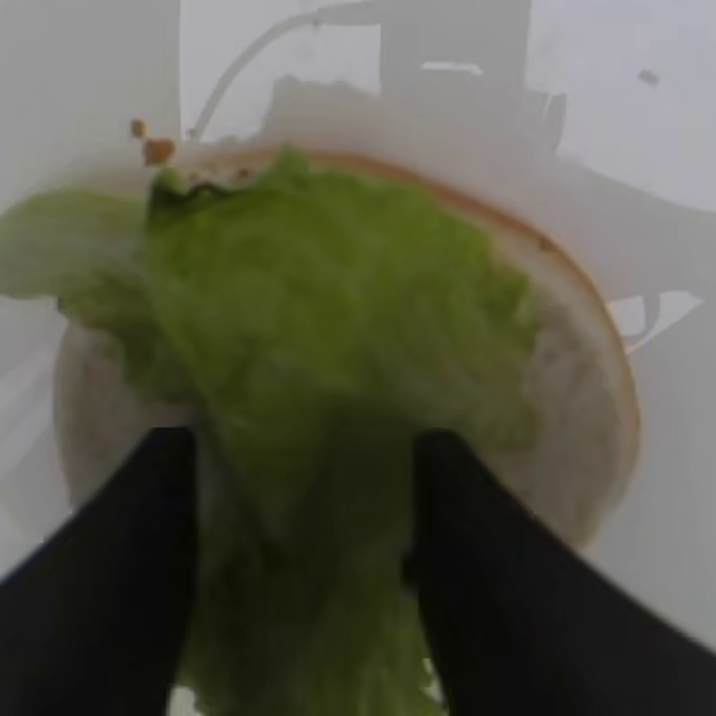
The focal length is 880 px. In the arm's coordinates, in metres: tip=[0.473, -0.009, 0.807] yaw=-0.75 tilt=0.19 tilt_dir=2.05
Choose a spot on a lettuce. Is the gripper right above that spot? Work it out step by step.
Lettuce: at (323, 318)
Spot straight below the gripper: (306, 499)
Offset right in the picture ~ 0.002 m
Offset up in the picture ~ 0.028 m
Picture right, in the arm's axes = (cos(yaw), sin(yaw)) = (cos(-0.75), sin(-0.75)) = (0.732, -0.682)
Picture up, in the arm's axes = (-sin(yaw), cos(yaw)) = (0.682, 0.732)
Move = offset right * picture right + offset up * picture up = 0.002 * (0.732, -0.682) + 0.028 * (0.682, 0.732) = (0.021, 0.019) m
Target = tip + move = (0.473, -0.009) + (0.021, 0.019) = (0.494, 0.010) m
Length of the move = sqrt(0.021**2 + 0.019**2) = 0.028 m
Lined up (within 0.02 m)? 0.028 >= 0.02, so no
